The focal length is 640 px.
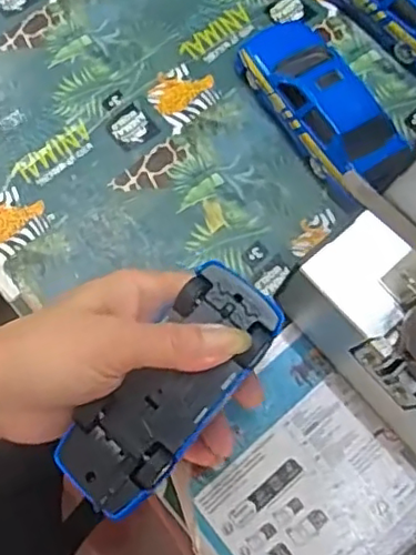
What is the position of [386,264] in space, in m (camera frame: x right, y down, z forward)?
(0.085, -0.008, 0.324)

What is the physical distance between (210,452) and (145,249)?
12.5 centimetres

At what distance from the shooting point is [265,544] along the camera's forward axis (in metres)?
0.367

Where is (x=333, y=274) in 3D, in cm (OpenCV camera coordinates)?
(6.0, -0.3, 32.1)

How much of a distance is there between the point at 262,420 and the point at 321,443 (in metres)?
0.034

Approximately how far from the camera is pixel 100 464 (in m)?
0.319

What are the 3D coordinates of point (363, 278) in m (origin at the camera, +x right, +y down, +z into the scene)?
(0.074, -0.001, 0.321)

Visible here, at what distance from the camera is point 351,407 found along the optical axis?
0.387m

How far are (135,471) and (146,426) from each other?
21 millimetres

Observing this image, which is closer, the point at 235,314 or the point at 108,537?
the point at 235,314

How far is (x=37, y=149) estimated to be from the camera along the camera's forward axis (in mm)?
410

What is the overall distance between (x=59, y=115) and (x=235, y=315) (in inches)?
7.60

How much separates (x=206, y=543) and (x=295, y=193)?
0.208m

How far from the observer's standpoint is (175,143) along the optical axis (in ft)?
1.374

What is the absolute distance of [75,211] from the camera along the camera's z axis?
0.401 m

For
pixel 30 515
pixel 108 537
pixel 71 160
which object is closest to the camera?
pixel 71 160

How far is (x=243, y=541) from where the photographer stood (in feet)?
1.200

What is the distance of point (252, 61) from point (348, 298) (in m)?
0.180

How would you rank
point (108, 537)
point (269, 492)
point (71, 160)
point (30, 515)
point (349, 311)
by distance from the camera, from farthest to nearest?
point (108, 537), point (30, 515), point (71, 160), point (269, 492), point (349, 311)

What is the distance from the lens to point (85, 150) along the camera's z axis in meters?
0.413

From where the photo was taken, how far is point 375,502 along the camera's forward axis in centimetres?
37.5

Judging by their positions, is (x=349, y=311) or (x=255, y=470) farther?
(x=255, y=470)

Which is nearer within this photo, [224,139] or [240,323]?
[240,323]
